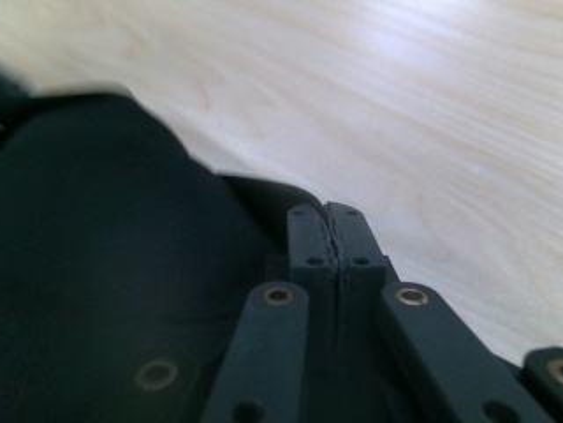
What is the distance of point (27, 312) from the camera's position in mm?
124

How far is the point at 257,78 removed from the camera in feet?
0.73

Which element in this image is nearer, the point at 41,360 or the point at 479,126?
the point at 41,360

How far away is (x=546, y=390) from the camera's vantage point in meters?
0.05

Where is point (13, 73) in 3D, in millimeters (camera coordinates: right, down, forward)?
(-182, -94, 260)

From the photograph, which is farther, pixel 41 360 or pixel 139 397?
pixel 41 360

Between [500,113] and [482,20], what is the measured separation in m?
0.08

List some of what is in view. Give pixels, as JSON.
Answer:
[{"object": "cloth", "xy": [48, 219]}]

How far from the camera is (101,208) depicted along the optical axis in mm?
159

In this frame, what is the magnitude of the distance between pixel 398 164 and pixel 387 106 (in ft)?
0.13

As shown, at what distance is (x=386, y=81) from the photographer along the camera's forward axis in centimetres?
20.9

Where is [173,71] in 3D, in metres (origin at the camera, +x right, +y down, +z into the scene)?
(-0.067, -0.087, 0.238)

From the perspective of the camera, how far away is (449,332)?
61 mm

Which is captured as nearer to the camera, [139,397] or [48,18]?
[139,397]

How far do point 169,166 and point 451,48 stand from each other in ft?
0.56

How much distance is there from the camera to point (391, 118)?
19.4cm

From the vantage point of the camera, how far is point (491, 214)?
0.521 feet
